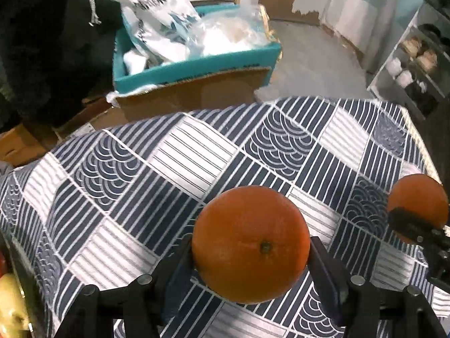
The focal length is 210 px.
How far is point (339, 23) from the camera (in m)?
1.150
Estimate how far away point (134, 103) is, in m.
0.340
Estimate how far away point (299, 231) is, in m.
0.097
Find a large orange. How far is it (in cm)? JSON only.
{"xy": [250, 238], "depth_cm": 8.8}
